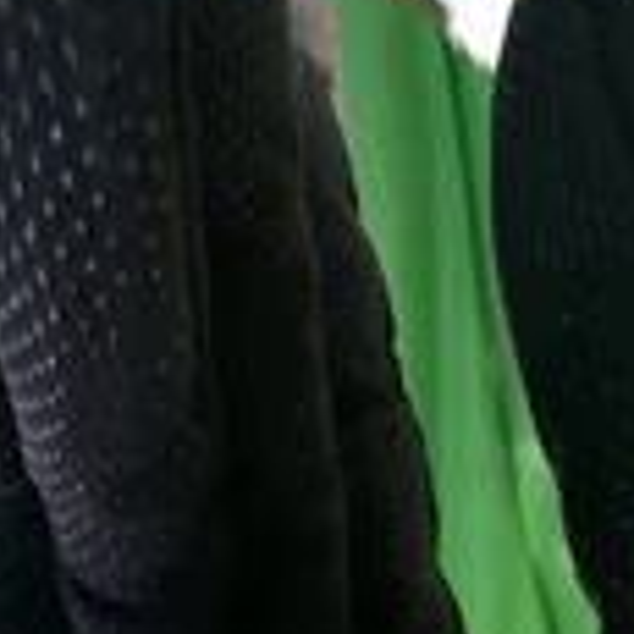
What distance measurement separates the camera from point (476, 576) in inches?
56.19

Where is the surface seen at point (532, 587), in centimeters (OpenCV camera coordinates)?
(44.0, 31.9, 137.6)

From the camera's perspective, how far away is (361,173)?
1497mm

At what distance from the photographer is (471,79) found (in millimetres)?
1414

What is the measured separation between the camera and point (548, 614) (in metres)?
1.365

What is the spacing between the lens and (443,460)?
1.468 m

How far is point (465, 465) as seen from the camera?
4.715 feet

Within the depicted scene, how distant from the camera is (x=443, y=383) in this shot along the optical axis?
1.466m

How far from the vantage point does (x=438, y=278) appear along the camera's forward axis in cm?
147.0

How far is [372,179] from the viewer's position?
4.868ft

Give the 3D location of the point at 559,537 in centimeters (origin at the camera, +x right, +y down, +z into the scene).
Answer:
(48.5, 25.5, 135.4)

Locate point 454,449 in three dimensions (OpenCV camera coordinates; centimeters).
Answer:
(29.9, 16.7, 145.3)

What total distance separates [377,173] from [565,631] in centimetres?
67.1
